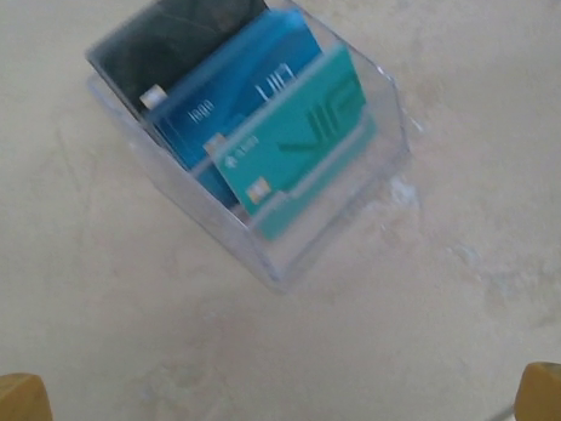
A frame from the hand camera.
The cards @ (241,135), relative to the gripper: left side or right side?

left

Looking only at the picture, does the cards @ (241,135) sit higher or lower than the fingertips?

higher

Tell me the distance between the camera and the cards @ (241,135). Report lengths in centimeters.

20.4 centimeters

